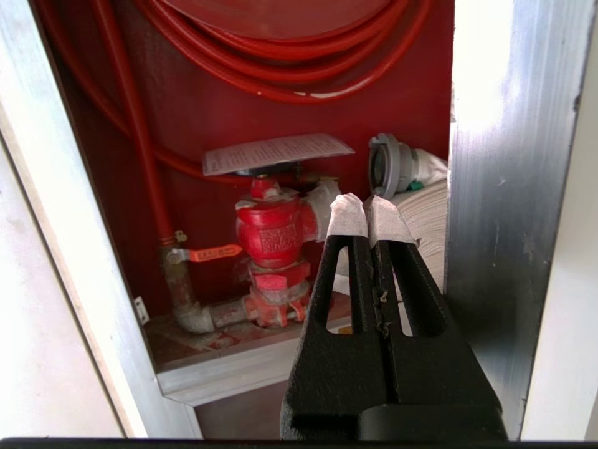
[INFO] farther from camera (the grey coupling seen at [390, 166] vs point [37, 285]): point [37, 285]
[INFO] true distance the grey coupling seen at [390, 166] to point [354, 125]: 0.123 m
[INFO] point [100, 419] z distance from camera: 0.845 m
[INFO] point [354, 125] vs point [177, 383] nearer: point [177, 383]
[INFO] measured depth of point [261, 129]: 0.660 m
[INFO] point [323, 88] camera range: 0.601 m
